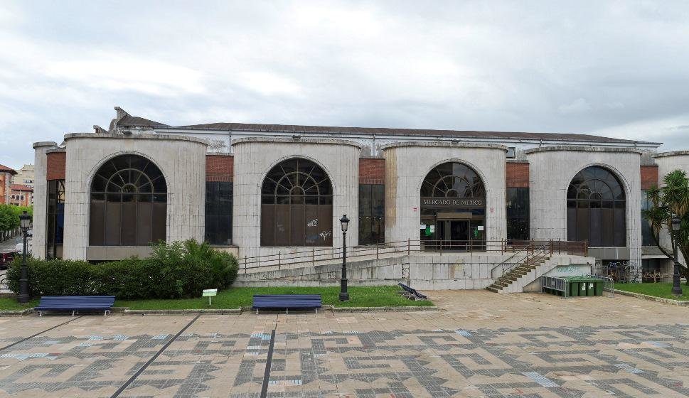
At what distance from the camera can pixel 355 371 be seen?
432 inches

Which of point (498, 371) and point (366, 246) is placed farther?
point (366, 246)

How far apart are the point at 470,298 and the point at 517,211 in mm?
10565

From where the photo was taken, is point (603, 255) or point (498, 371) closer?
point (498, 371)

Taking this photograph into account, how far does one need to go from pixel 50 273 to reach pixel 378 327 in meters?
13.1

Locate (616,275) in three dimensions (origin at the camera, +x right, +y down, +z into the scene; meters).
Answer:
(15.94, 4.47, 28.94)

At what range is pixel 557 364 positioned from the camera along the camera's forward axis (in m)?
11.6

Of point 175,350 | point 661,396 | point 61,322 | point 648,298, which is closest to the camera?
point 661,396

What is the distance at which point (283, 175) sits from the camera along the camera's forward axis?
28.2 meters

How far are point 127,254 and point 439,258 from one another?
54.6 feet

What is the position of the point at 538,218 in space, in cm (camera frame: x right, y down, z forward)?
(1175, 118, 2992)

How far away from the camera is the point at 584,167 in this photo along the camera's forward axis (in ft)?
97.5

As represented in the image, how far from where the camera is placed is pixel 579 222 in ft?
98.1

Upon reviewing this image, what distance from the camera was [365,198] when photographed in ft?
97.0

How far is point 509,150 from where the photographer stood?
148 ft

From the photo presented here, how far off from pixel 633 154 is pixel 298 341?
25961 millimetres

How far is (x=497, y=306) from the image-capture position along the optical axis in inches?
780

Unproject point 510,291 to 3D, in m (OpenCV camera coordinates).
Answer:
(8.03, 4.48, 23.86)

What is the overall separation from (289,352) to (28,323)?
9693 mm

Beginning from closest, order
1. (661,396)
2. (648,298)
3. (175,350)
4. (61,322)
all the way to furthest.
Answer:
(661,396)
(175,350)
(61,322)
(648,298)

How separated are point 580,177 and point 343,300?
18606mm

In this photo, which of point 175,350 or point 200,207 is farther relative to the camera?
point 200,207

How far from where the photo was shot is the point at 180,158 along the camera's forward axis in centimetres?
2728
